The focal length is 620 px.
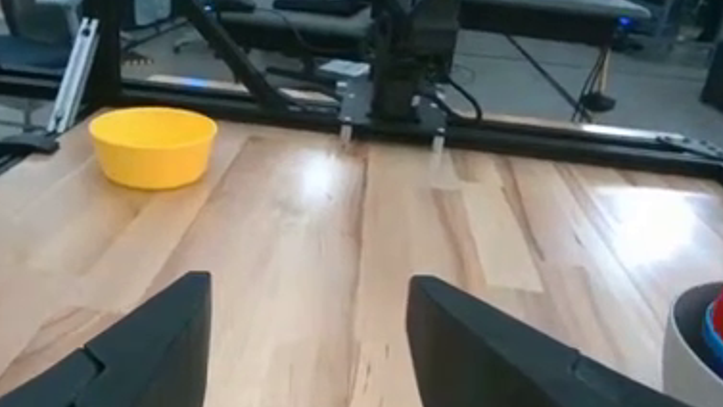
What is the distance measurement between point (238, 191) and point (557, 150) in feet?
1.35

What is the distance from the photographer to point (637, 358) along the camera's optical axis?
431 millimetres

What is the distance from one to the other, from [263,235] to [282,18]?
766 millimetres

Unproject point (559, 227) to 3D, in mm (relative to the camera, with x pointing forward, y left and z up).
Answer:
(607, -177, -22)

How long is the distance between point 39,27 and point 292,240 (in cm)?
241.0

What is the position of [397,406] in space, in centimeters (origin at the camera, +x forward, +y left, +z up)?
(35.2, -1.8, -11.1)

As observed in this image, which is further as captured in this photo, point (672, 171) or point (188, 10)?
point (672, 171)

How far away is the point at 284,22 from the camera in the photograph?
1.15 m

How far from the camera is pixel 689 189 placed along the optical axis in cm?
75.4

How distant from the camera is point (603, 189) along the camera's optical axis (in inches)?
28.19

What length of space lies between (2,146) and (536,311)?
1.717 feet

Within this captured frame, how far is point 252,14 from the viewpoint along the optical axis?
1.18 metres

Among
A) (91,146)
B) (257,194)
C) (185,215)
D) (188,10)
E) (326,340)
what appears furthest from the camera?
(188,10)

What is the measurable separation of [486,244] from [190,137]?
0.30 meters

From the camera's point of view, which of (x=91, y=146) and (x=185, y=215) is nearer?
(x=185, y=215)

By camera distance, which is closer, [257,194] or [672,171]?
[257,194]

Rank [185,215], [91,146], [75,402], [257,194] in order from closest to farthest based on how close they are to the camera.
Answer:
[75,402] < [185,215] < [257,194] < [91,146]

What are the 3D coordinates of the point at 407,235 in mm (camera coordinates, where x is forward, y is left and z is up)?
(545, -36, -27)

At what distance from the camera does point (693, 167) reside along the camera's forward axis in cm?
80.2

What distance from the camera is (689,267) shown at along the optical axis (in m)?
0.57

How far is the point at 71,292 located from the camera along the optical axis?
1.296 feet

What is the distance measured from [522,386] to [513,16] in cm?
110.3

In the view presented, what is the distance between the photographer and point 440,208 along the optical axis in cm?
60.6
